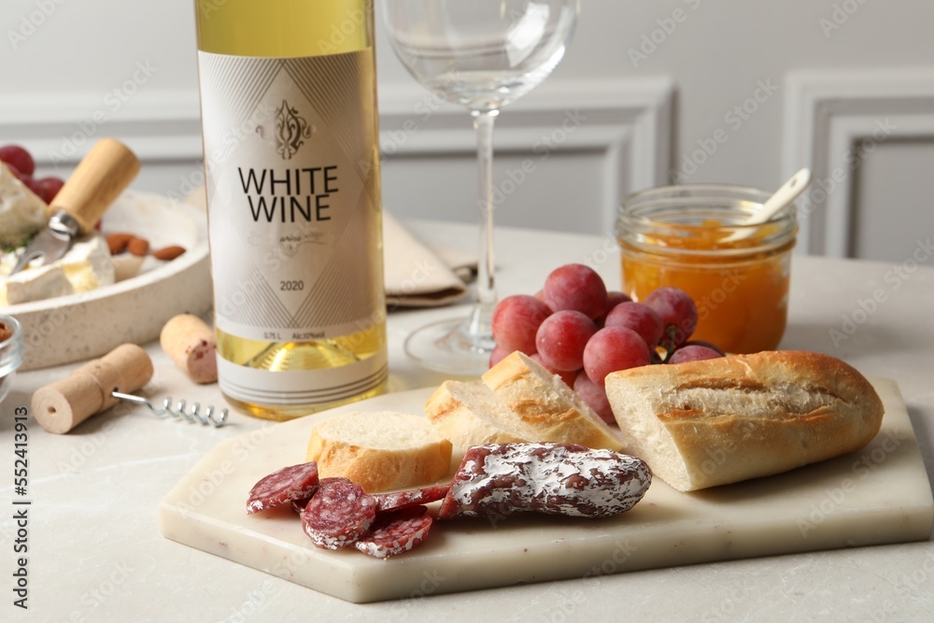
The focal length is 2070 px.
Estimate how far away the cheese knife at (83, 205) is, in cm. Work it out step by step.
Edges: (120, 141), (13, 274)
Physical span parallel to the image plane ≈ 8.5 cm
Span in pixels = √((120 - 13)² + (274 - 141)²) = 171 px
Distance from the camera = focal length · physical span / span in pixels = 2070 · 8.5 / 171 = 102.9 cm
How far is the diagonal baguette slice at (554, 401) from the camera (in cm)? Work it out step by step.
Edges: (515, 351), (619, 451)
Physical span parallel to the image plane ≈ 5.7 cm
Span in pixels = √((619 - 515)² + (451 - 351)²) = 144 px
Distance from the camera = focal length · physical span / span in pixels = 2070 · 5.7 / 144 = 81.9 cm
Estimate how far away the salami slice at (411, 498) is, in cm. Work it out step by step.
Edges: (376, 503), (449, 490)
Physical span parallel to the image plane ≈ 2.7 cm
Span in pixels = √((449 - 376)² + (503 - 490)²) = 74 px
Distance from the camera = focal length · physical span / span in pixels = 2070 · 2.7 / 74 = 75.5 cm
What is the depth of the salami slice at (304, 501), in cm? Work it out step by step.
Edges: (294, 511), (344, 477)
Physical span parallel to the image plane ≈ 2.3 cm
Span in pixels = √((344 - 294)² + (511 - 477)²) = 60 px
Distance from the camera = focal length · physical span / span in pixels = 2070 · 2.3 / 60 = 79.3 cm
